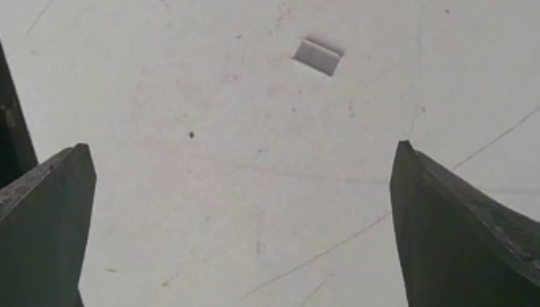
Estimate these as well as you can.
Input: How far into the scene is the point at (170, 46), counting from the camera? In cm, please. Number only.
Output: 42.1
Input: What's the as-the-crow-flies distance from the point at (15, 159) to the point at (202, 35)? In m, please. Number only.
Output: 0.160
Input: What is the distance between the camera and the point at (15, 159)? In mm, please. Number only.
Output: 462
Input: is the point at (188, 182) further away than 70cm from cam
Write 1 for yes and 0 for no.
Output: 0
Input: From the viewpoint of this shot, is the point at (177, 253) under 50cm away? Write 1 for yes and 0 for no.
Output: 1
